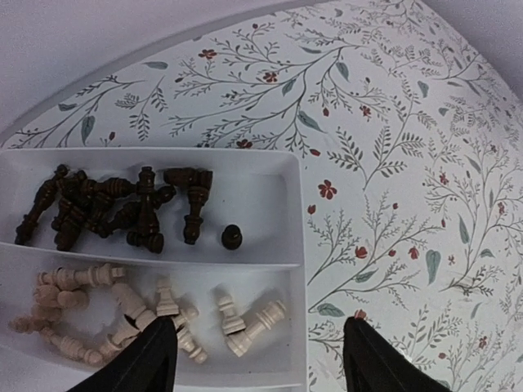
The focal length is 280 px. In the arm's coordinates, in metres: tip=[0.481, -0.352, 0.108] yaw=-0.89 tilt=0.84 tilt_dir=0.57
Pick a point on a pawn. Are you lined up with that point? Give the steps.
Pawn: at (233, 322)
Spot straight below the gripper: (242, 316)
Offset right in the image ~ -0.007 m
Offset up in the image ~ -0.005 m
Image right, in the arm's axes = (cos(yaw), sin(yaw)) = (cos(-0.89), sin(-0.89)) = (0.629, -0.777)
Image up, in the arm's axes = (-sin(yaw), cos(yaw)) = (0.777, 0.629)
Move = offset right * image right + offset up * image up = -0.007 * (0.629, -0.777) + (-0.005) * (0.777, 0.629) = (-0.008, 0.002) m
New position = tip + move = (0.481, -0.352) + (-0.008, 0.002) = (0.473, -0.350) m
Length of the move = sqrt((-0.008)**2 + 0.002**2) = 0.008 m
Lined up (within 0.02 m)? 0.008 < 0.02, so yes
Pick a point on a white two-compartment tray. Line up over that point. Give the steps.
White two-compartment tray: at (257, 188)
Spot straight below the gripper: (242, 316)
Offset right in the image ~ 0.011 m
Offset up in the image ~ 0.101 m
Image right, in the arm's axes = (cos(yaw), sin(yaw)) = (cos(-0.89), sin(-0.89)) = (0.629, -0.777)
Image up, in the arm's axes = (-sin(yaw), cos(yaw)) = (0.777, 0.629)
Move = offset right * image right + offset up * image up = 0.011 * (0.629, -0.777) + 0.101 * (0.777, 0.629) = (0.085, 0.055) m
New position = tip + move = (0.481, -0.352) + (0.085, 0.055) = (0.566, -0.297) m
Length of the move = sqrt(0.085**2 + 0.055**2) = 0.101 m
Lined up before moving (within 0.02 m)? 0.101 >= 0.02, so no
